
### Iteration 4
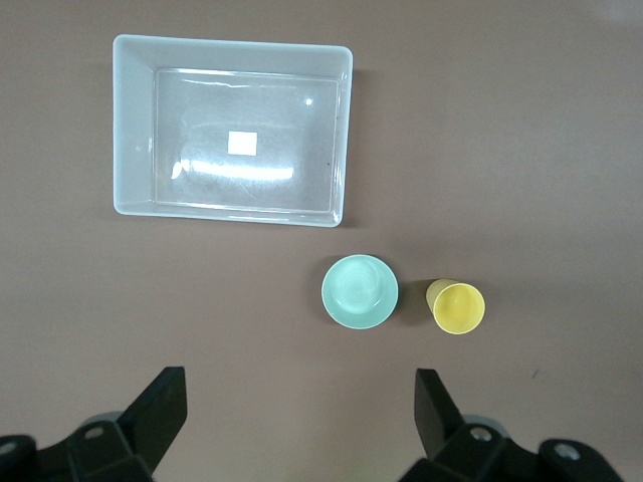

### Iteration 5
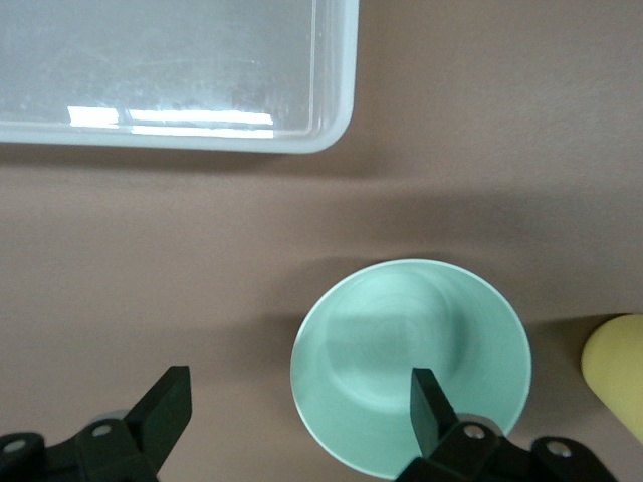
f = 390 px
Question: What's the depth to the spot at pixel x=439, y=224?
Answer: 8.8 in from the camera.

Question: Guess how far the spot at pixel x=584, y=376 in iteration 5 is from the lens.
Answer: 9.4 in, roughly.

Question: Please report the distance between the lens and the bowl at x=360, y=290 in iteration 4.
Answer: It's roughly 25.7 in from the lens.

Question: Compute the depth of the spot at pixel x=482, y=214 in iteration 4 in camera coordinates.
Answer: 25.1 in, roughly.

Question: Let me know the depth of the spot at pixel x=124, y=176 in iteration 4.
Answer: Looks like 21.9 in.

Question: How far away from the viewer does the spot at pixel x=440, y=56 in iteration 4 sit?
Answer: It's 23.9 in away.

